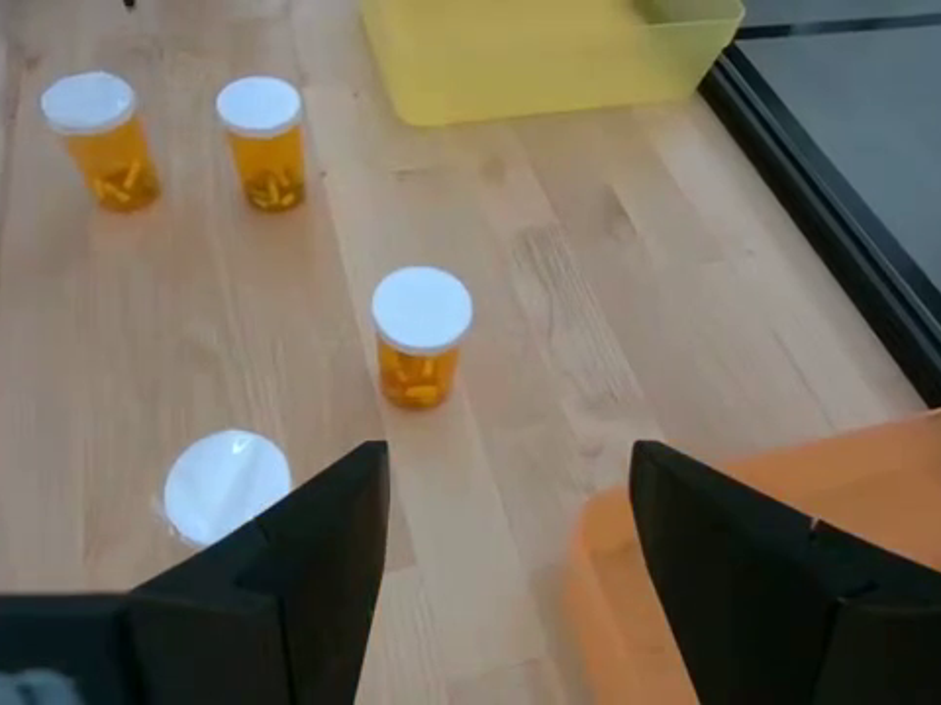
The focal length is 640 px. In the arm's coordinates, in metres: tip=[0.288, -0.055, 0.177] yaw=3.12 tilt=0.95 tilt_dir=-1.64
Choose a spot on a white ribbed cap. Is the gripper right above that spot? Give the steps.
White ribbed cap: at (89, 98)
Going straight down, the gripper lands at: (444, 648)
Error right in the image: about -0.195 m
Error up in the image: about 0.253 m
Image right, in the arm's axes = (cos(yaw), sin(yaw)) = (cos(3.12), sin(3.12)) = (-1.000, 0.022)
Image up, in the arm's axes = (-sin(yaw), cos(yaw)) = (-0.022, -1.000)
Move = error right * image right + error up * image up = -0.195 * (-1.000, 0.022) + 0.253 * (-0.022, -1.000) = (0.189, -0.257) m
Target = tip + move = (0.288, -0.055) + (0.189, -0.257) = (0.477, -0.312) m
Distance to move = sqrt(0.189^2 + (-0.257)^2) = 0.319 m
Lined up (within 0.02 m)? 0.319 >= 0.02, so no
